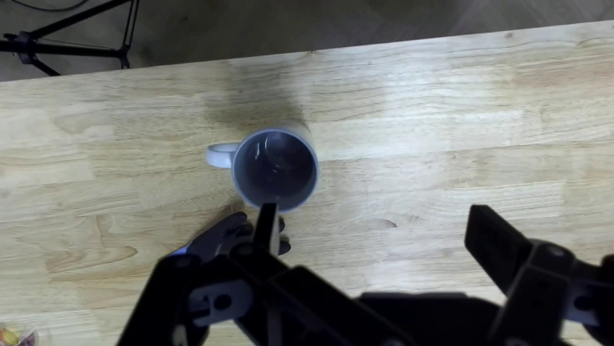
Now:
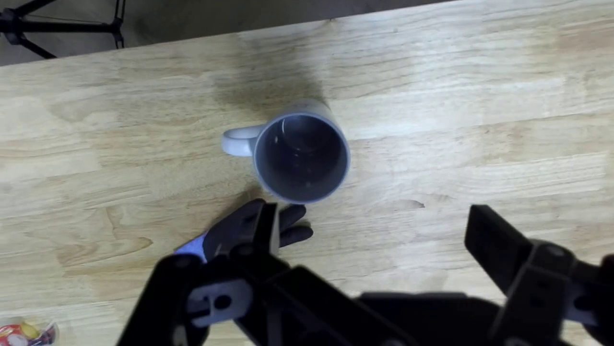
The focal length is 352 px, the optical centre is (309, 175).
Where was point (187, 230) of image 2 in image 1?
[171, 241]
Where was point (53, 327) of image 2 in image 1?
[32, 335]
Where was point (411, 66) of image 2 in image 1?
[383, 95]
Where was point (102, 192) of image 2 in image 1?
[94, 200]
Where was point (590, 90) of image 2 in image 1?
[546, 122]
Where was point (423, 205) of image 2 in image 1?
[395, 225]
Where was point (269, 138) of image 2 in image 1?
[249, 152]
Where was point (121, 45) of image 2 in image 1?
[126, 68]
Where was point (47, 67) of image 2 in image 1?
[55, 83]
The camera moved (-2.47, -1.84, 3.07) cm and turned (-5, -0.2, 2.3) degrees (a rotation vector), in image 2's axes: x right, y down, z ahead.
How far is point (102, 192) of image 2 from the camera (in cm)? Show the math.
Match in image 1: (94, 200)
Lens distortion: small
With the camera's turn undone = (94, 200) rotated by (5, 0.2, -2.3) degrees = (97, 178)
Disparity in y = 178 - 192 = -14 px
Pixels from centre = 178 - 175 = 3 px
Depth = (focal length * move down - pixels from centre * move ahead) / disparity = (352 * (-1.84) - 3 * 3.07) / (-14) = (-647.68 - 9.21) / (-14) = -656.89 / (-14) = 46.9 cm
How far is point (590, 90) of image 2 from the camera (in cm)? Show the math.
Match in image 1: (546, 122)
Lens distortion: small
With the camera's turn undone = (546, 122) rotated by (5, 0.2, -2.3) degrees = (549, 80)
Disparity in x = 549 - 590 = -41 px
Pixels from centre = 549 - 309 = 240 px
Depth = (focal length * move right - pixels from centre * move ahead) / disparity = (352 * (-2.47) - 240 * 3.07) / (-41) = (-869.44 - 736.8) / (-41) = -1606.24 / (-41) = 39.2 cm
